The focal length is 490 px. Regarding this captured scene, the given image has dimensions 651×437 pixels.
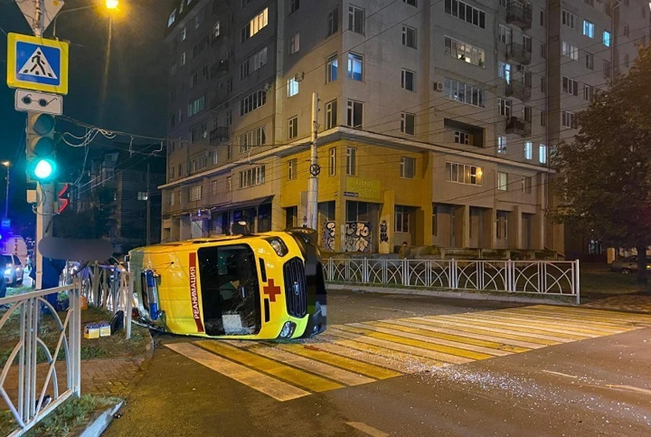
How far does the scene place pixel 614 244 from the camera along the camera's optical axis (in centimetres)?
1922

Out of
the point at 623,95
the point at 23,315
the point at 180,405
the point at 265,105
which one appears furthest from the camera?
the point at 265,105

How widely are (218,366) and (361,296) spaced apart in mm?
11836

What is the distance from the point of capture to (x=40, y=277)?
844 cm

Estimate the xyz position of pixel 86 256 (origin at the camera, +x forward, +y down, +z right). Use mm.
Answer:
(7762, 605, -3772)

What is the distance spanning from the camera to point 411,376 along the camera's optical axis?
6441 mm

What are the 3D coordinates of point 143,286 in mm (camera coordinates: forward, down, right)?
(9812, 1360, -3633)

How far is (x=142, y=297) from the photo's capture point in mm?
9977

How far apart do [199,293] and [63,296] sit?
24.3 feet

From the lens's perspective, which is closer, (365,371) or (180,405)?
(180,405)

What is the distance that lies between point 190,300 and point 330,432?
15.9 feet

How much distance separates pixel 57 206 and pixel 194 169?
141ft

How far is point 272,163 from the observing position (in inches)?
1479

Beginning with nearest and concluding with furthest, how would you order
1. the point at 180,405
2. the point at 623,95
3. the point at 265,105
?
the point at 180,405 < the point at 623,95 < the point at 265,105

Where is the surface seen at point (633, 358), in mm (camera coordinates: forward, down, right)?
(7566, 2154, 4742)

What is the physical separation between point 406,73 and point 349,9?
589 cm

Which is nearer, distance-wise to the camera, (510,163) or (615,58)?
(510,163)

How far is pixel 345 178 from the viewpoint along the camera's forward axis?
100 ft

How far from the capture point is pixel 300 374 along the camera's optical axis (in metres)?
6.59

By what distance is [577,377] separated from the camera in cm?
645

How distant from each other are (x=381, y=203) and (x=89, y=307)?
73.1ft

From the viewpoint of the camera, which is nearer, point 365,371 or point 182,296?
point 365,371

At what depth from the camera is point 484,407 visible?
523cm
